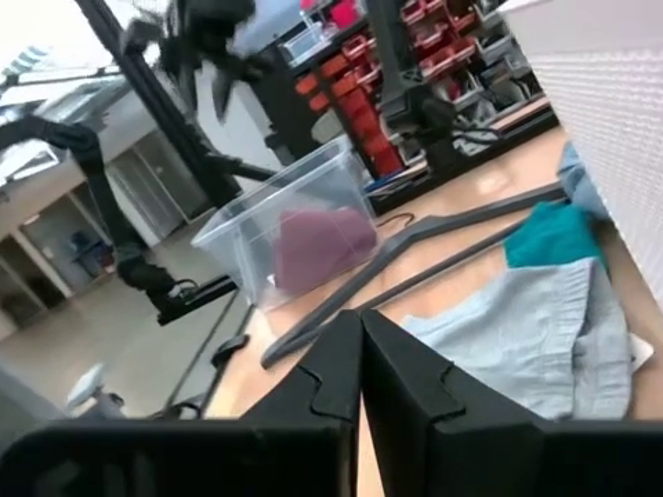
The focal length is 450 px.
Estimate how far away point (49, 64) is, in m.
4.498
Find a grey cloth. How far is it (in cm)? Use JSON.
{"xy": [533, 336], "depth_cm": 30.9}
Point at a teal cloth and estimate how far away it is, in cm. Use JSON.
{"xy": [551, 242], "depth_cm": 38.4}
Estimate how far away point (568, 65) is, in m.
0.182
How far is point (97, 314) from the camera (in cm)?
507.9
